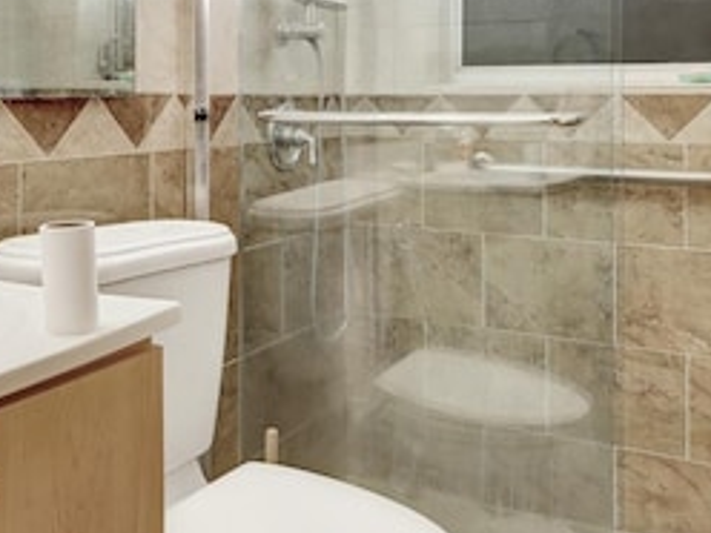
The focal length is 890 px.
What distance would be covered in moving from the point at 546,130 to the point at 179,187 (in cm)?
77

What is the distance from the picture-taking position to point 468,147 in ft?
5.35

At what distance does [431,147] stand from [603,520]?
0.71m

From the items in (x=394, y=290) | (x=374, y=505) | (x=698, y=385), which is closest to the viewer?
(x=374, y=505)

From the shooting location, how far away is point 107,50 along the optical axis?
63.0 inches

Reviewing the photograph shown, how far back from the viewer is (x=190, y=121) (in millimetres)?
1853

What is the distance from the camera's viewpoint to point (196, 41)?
5.96 feet

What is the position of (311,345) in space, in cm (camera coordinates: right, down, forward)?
(-10, 15, 189)

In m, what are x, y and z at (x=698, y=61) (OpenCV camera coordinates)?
(0.82, -0.50, 2.11)

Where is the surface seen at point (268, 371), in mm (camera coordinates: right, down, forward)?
(-191, 214, 1953)

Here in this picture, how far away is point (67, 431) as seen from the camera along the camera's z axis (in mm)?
897

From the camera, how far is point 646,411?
2195 millimetres

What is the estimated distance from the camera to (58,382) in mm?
896

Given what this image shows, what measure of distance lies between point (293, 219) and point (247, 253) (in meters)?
0.14

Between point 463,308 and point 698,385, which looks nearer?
point 463,308

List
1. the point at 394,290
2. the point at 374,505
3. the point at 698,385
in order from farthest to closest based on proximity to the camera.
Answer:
the point at 698,385 > the point at 394,290 > the point at 374,505

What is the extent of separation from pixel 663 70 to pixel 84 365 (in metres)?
1.67

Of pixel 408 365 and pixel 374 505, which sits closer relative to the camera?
pixel 374 505

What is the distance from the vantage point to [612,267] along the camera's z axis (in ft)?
5.17

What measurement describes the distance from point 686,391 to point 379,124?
1.00 metres

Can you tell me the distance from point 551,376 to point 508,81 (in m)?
0.53

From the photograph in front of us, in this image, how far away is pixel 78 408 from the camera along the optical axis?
0.91 metres
